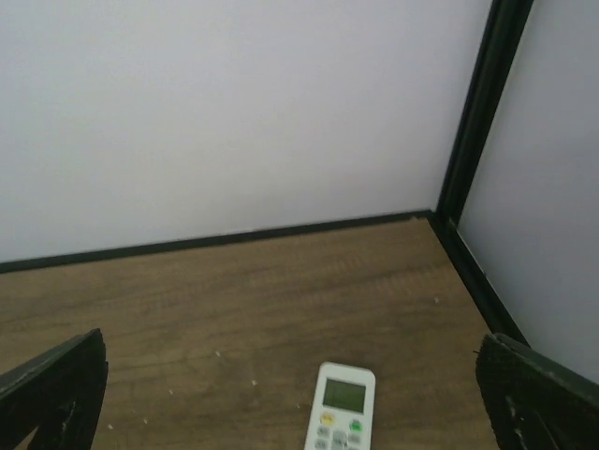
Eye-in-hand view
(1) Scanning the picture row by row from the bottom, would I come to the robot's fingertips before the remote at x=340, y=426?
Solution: no
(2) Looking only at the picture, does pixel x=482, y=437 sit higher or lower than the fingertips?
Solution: lower
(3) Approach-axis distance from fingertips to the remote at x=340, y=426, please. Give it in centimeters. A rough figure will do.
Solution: 15cm
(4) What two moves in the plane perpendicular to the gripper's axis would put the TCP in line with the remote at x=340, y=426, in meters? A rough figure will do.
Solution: 0.03m to the right, 0.23m down
